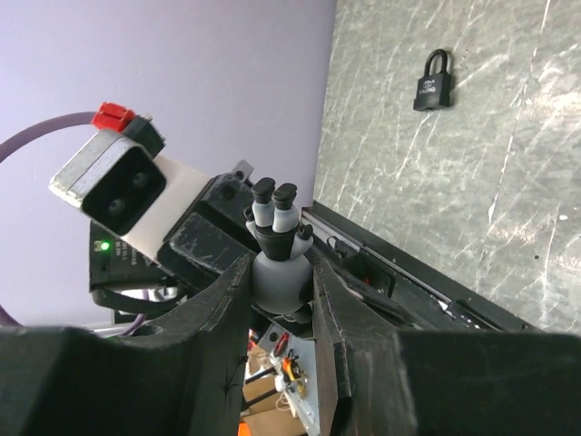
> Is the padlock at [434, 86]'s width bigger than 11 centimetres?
no
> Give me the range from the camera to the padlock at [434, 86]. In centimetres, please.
52.4 centimetres or so.
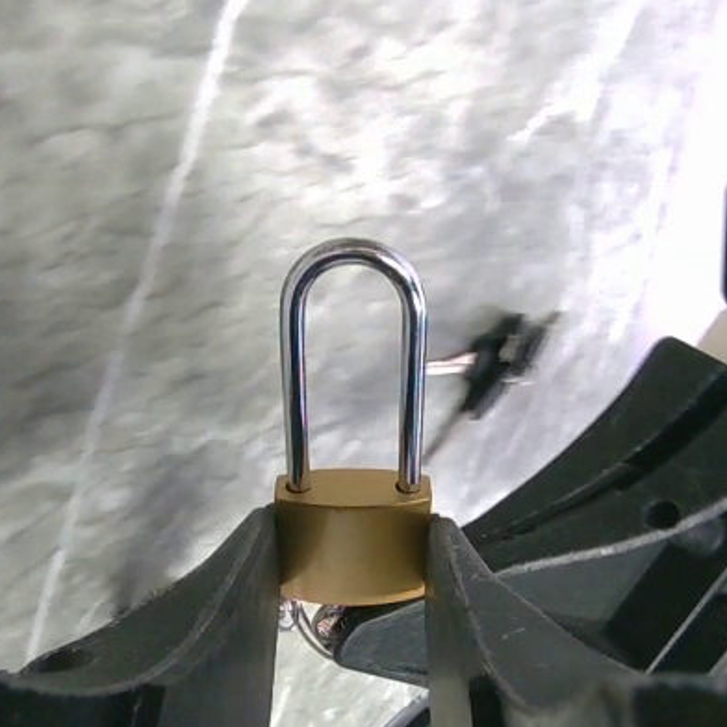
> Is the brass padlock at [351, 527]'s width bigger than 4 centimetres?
no
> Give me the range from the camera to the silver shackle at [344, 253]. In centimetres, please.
11.1 centimetres or so.
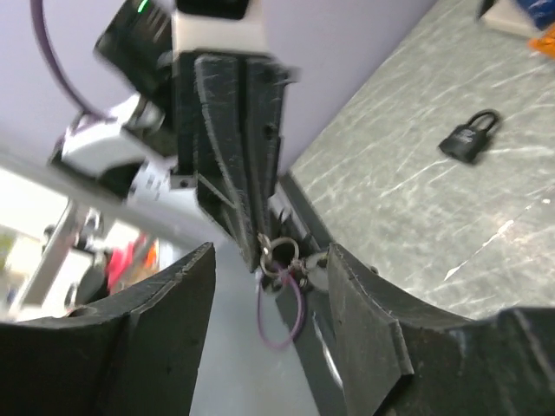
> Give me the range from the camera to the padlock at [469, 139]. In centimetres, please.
49.8 centimetres or so.
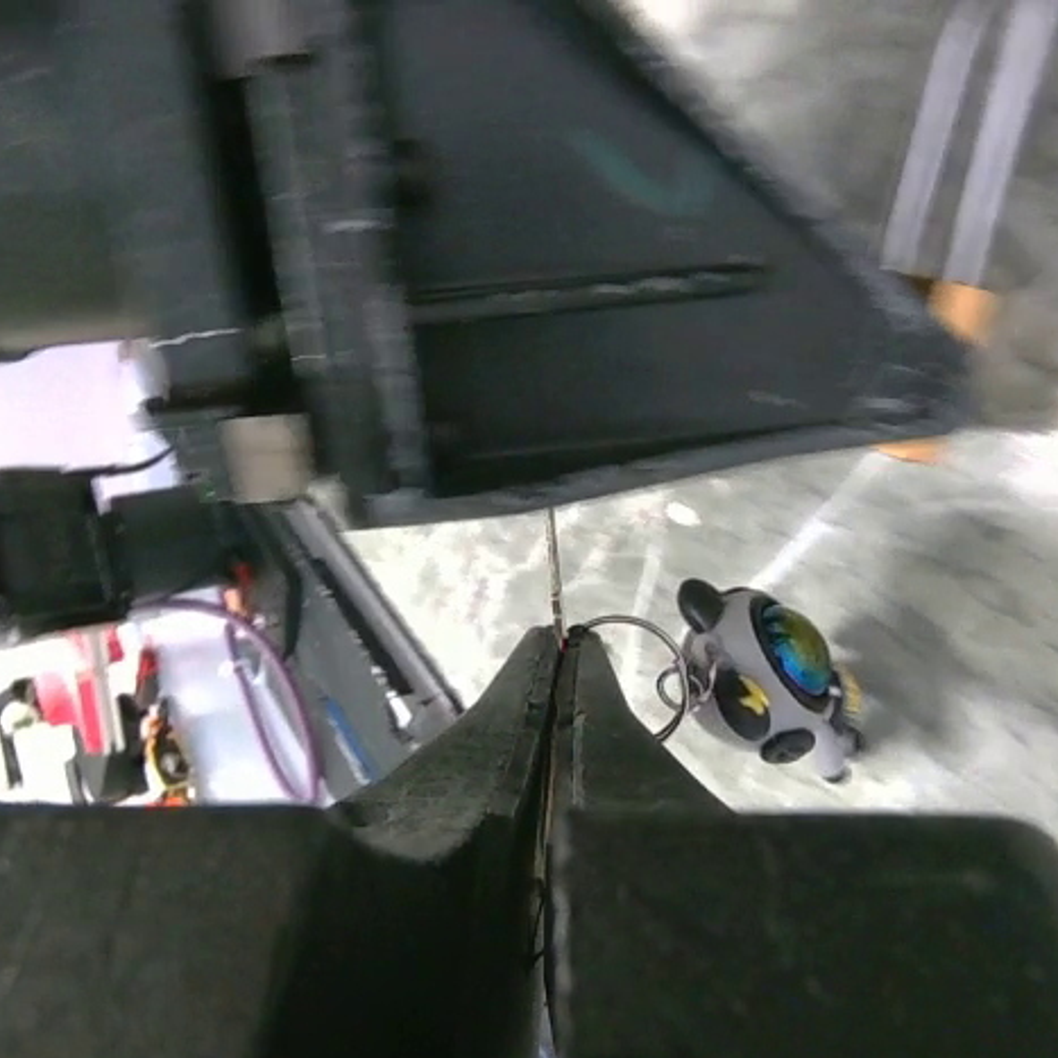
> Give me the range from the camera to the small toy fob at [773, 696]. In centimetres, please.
15.9 centimetres or so.
